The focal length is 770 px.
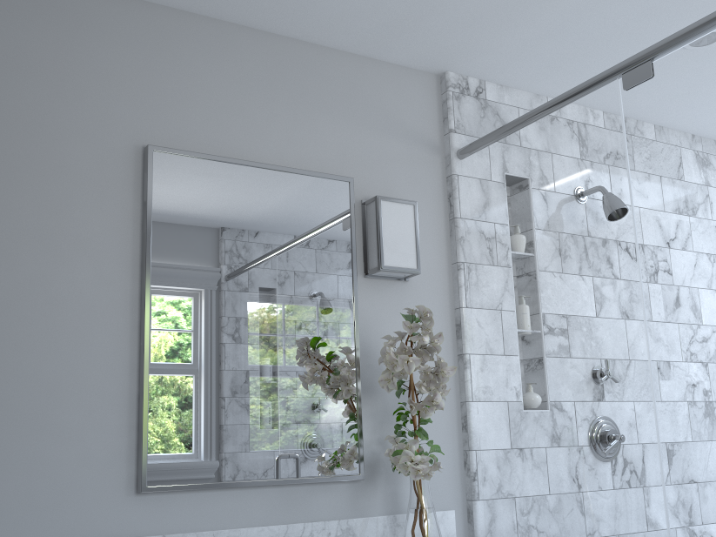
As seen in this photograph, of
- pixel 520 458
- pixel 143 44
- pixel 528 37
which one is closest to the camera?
pixel 143 44

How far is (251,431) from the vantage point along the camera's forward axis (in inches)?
86.9

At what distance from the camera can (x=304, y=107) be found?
2.57 m

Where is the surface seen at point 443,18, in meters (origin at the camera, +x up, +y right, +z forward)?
(0.81, 0.28, 2.53)

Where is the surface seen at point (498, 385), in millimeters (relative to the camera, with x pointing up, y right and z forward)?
(-845, 1012, 5565)

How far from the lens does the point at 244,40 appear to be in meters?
2.50

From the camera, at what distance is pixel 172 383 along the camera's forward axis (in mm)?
2116

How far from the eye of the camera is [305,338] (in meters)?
2.36

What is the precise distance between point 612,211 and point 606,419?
1621mm

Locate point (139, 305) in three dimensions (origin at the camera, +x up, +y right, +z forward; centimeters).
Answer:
(-10, -61, 214)

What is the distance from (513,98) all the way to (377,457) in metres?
1.50

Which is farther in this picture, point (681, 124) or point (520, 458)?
point (681, 124)

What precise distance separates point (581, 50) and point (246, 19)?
1.19 m

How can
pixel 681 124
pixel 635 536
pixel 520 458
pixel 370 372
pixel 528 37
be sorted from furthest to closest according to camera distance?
pixel 681 124 → pixel 520 458 → pixel 635 536 → pixel 528 37 → pixel 370 372

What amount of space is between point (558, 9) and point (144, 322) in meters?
1.62

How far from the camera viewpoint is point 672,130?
20.9 ft

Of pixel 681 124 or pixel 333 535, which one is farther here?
pixel 681 124

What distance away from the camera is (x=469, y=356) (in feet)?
8.72

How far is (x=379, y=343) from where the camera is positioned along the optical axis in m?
2.53

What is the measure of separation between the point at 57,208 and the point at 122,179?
0.66 ft

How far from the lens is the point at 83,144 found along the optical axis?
7.07 feet

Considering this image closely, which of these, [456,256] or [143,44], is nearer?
[143,44]

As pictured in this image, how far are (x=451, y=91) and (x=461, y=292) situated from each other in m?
0.76
